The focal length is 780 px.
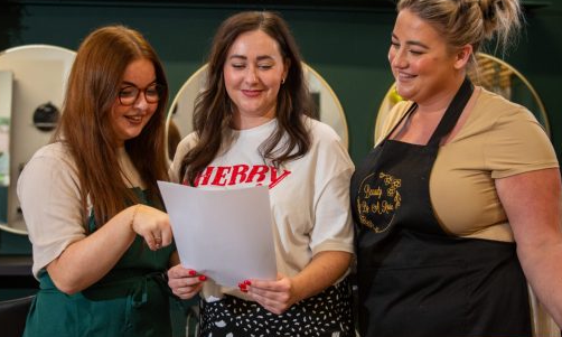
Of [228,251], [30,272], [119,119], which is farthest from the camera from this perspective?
[30,272]

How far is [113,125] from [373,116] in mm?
2164

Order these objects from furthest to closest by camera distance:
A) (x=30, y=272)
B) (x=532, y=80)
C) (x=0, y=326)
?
(x=532, y=80)
(x=30, y=272)
(x=0, y=326)

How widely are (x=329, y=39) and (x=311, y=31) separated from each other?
3.9 inches

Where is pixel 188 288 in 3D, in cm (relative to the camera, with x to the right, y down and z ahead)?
(-21, 27, 179)

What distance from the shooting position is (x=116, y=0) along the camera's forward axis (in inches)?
150

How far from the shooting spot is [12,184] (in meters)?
3.82

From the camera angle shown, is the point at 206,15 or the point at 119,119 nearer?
the point at 119,119

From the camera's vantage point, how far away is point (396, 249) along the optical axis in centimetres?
189

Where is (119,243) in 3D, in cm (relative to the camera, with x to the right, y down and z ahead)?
(-36, 17, 176)

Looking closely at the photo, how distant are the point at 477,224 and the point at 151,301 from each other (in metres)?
0.81

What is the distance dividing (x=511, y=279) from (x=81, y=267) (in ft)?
3.27

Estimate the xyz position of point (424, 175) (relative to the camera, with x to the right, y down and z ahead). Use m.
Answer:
(0.34, 0.02, 1.86)

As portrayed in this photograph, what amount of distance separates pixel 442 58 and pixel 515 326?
668mm

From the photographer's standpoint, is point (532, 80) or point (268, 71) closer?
point (268, 71)

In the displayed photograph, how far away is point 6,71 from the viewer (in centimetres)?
382

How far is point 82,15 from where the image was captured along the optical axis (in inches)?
153

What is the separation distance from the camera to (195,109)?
2207mm

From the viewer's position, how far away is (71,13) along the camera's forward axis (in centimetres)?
387

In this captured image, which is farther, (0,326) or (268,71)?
(0,326)

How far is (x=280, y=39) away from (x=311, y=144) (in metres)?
0.30

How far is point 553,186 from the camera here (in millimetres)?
1770

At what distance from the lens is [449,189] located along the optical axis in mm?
1825
